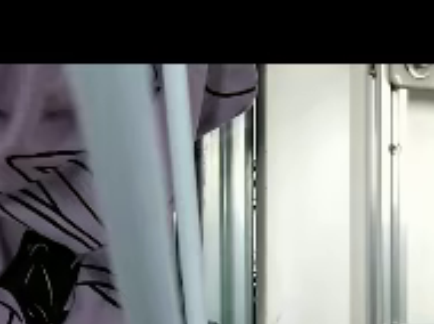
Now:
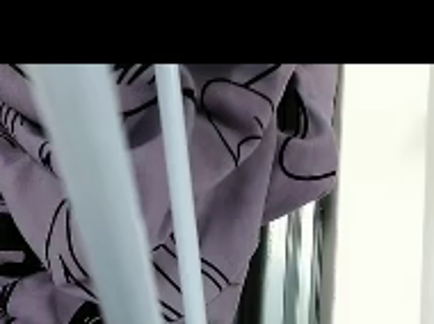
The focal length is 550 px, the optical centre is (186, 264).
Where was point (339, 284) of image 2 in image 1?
[272, 196]
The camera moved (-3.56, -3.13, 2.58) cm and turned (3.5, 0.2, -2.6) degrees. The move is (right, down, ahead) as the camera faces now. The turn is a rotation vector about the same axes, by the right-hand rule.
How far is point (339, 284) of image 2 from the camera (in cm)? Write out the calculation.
Match in image 1: (272, 196)
Lens distortion: small
With the camera's turn undone = (272, 196) rotated by (-3.5, -0.2, 2.6) degrees = (272, 234)
Parallax in x = 272 - 339 = -67 px
Pixels from centre = 272 - 186 = 86 px
Depth = (focal length × move right - pixels from centre × move ahead) / parallax = (550 × (-3.56) - 86 × 2.58) / (-67) = (-1958 - 221.88) / (-67) = -2179.88 / (-67) = 32.5 cm
